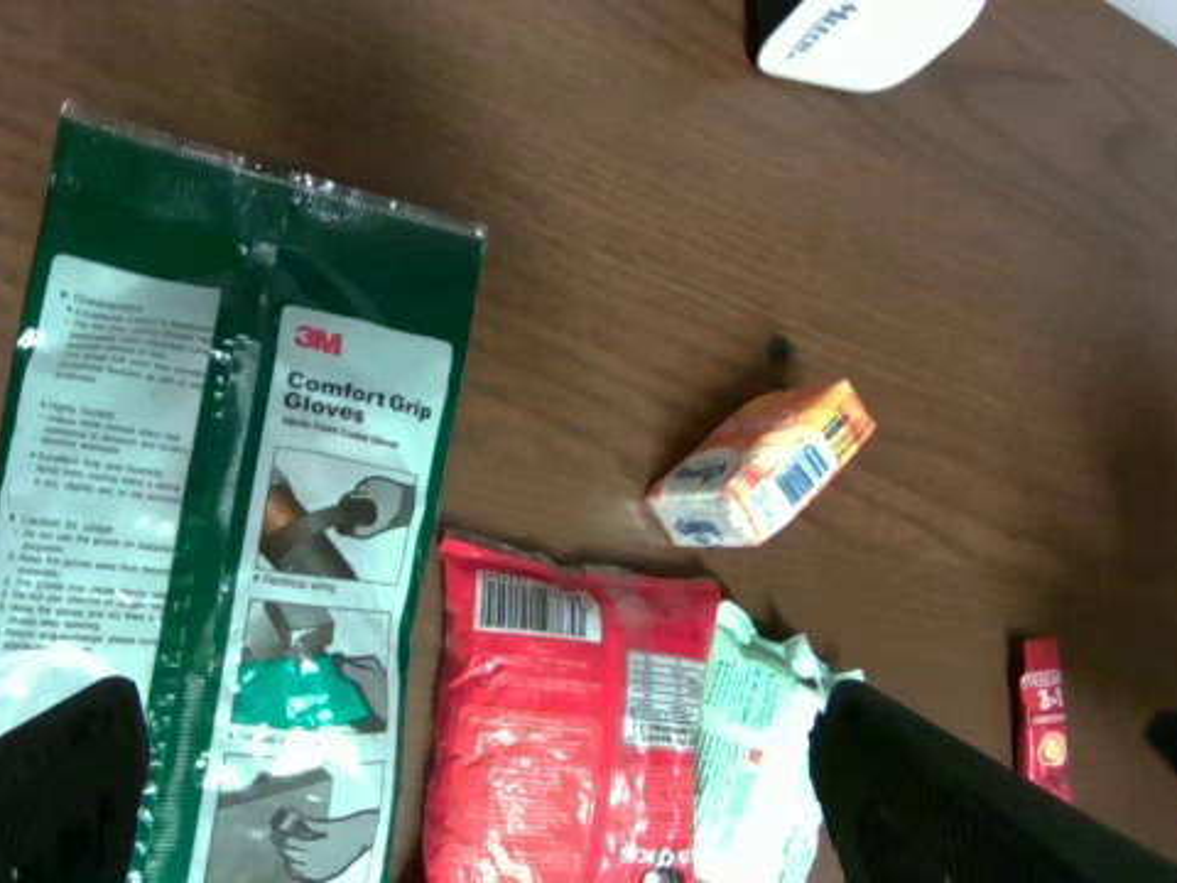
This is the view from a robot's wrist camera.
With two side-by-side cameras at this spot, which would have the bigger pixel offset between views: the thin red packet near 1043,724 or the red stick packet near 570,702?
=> the red stick packet
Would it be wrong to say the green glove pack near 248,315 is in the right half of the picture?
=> yes
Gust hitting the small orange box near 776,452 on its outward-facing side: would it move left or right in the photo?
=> left
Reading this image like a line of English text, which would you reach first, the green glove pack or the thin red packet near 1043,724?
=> the green glove pack
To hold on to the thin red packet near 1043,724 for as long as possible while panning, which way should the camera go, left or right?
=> right
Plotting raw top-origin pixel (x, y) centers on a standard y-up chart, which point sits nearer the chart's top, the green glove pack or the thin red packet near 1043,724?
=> the thin red packet
